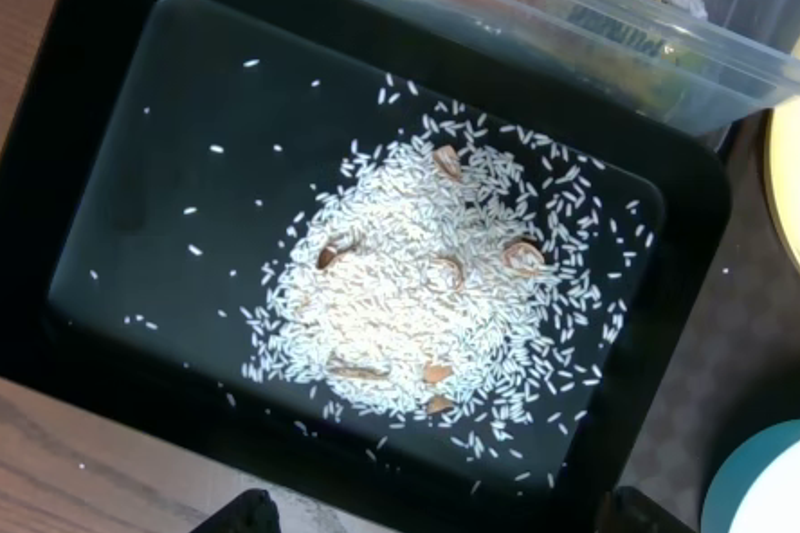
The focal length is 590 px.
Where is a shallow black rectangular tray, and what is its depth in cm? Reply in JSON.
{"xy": [44, 335], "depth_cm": 26.2}
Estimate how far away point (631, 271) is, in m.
0.265
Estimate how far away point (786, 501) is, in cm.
25.1
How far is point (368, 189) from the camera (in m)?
0.260
